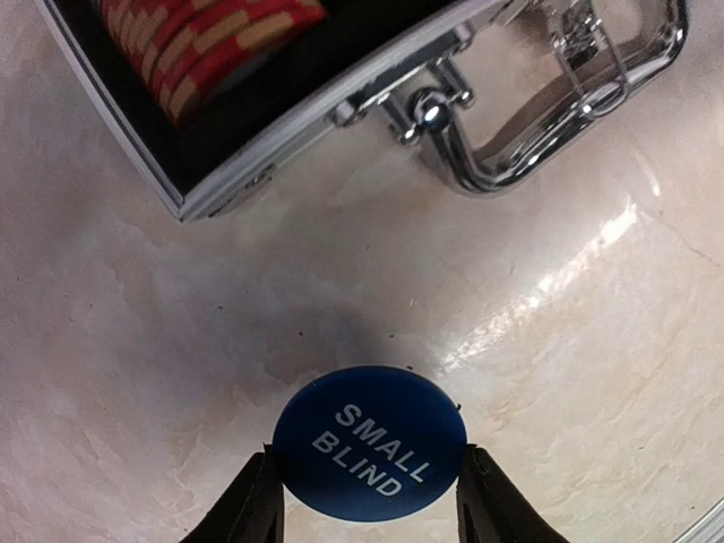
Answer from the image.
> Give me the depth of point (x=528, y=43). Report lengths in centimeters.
9.5 cm
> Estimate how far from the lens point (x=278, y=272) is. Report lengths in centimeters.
11.0 cm
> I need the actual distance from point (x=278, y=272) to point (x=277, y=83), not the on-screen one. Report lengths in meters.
0.056 m
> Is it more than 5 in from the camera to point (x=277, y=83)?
no
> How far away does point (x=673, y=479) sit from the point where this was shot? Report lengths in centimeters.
13.5 cm
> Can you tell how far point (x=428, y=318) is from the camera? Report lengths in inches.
4.5 in
